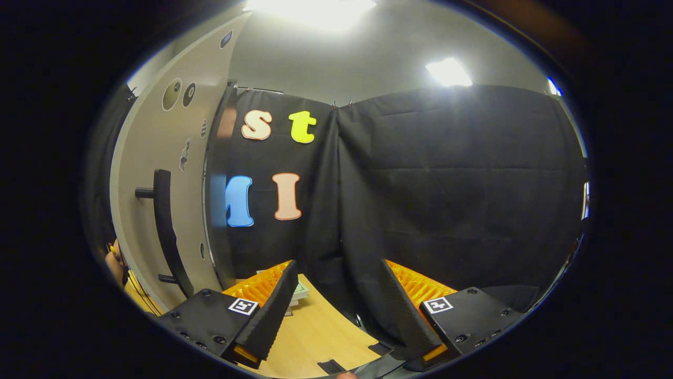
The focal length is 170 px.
Q1. checking depth order, pixel x=247, y=207 or pixel x=309, y=169 nearer the camera? Use a full sentence.
A1. Looking at pixel x=247, y=207 and pixel x=309, y=169, what sits nearer the lens is pixel x=247, y=207.

Q2. Tell me if pixel x=331, y=170 is nearer to the camera than 200 cm.
A2. yes

Q3. What's the depth to pixel x=460, y=218, in centimetres? Use a full sentence.
A3. Pixel x=460, y=218 has a depth from the camera of 54.5 cm.

Q4. Find the distance between pixel x=309, y=169 and pixel x=460, y=218. In centimetres, please. Use a full sentence.
A4. The direct distance between pixel x=309, y=169 and pixel x=460, y=218 works out to 85.0 cm.

Q5. Need depth of pixel x=335, y=296 from the camera. In centimetres, please. Use a full sentence.
A5. In this image, the depth of pixel x=335, y=296 is roughly 90.1 cm.

Q6. nearer the camera? pixel x=327, y=132 or pixel x=201, y=176
Use a full sentence.
A6. When pixel x=327, y=132 and pixel x=201, y=176 are compared by distance to the camera, the closer is pixel x=201, y=176.

